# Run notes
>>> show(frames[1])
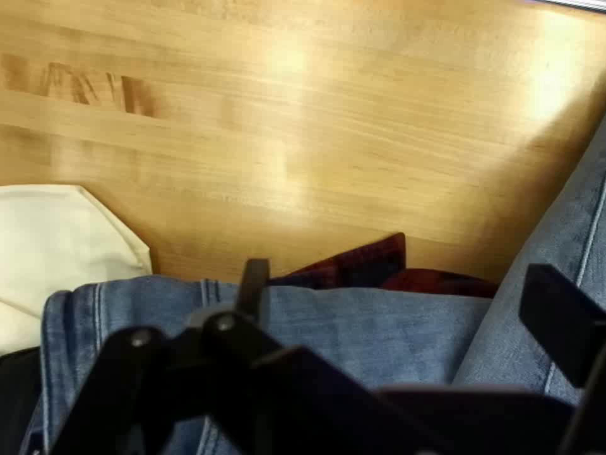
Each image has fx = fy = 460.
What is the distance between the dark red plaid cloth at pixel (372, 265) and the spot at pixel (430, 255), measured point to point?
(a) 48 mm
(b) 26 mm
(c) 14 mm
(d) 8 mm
a
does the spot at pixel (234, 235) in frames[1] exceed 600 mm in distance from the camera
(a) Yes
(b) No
b
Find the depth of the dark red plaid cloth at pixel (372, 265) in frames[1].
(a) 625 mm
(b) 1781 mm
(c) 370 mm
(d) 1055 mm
c
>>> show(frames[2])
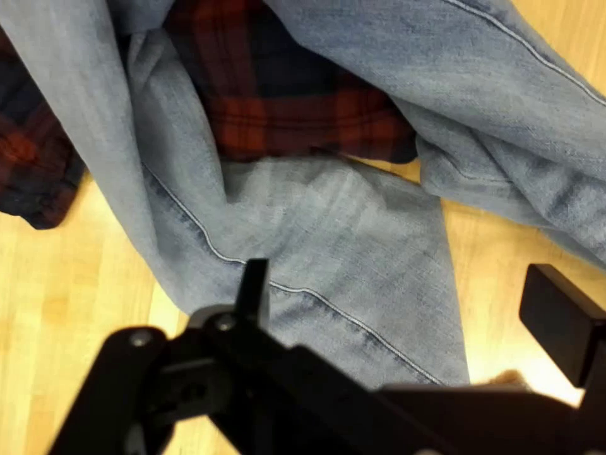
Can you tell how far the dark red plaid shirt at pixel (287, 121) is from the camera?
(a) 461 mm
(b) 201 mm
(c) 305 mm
c
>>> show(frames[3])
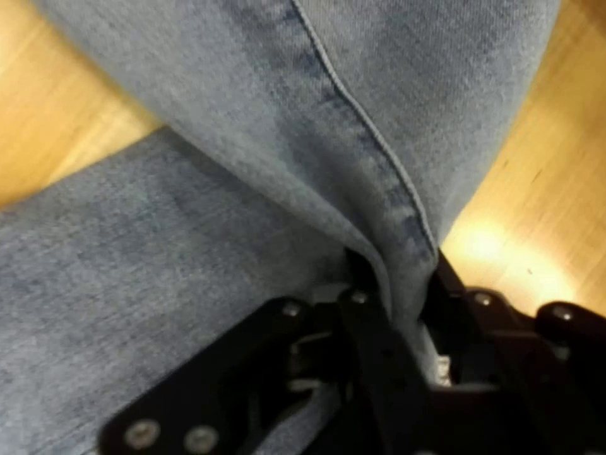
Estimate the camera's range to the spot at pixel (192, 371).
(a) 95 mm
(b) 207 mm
a
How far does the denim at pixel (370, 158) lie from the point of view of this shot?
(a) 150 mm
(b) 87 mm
a
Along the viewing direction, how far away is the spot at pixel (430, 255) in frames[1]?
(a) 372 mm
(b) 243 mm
a
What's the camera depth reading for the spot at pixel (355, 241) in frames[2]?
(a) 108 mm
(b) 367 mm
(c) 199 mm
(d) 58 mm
b
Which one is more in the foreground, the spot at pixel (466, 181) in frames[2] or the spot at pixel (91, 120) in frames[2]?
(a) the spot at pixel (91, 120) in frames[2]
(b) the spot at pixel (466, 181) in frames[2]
a
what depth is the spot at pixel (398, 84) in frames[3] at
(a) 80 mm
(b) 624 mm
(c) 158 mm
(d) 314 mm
c
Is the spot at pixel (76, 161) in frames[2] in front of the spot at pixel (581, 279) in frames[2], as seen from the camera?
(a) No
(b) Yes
a
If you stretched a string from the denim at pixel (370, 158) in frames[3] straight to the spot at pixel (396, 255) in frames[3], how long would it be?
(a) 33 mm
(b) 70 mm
a
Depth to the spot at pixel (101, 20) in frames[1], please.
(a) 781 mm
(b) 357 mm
b
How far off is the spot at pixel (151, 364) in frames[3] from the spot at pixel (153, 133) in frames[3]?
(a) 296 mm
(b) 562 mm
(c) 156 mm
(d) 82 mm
d
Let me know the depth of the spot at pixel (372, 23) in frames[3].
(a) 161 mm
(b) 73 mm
a
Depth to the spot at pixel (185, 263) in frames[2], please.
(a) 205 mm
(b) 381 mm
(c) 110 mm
b
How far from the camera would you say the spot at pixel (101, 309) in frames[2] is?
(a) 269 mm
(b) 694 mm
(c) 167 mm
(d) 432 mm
d
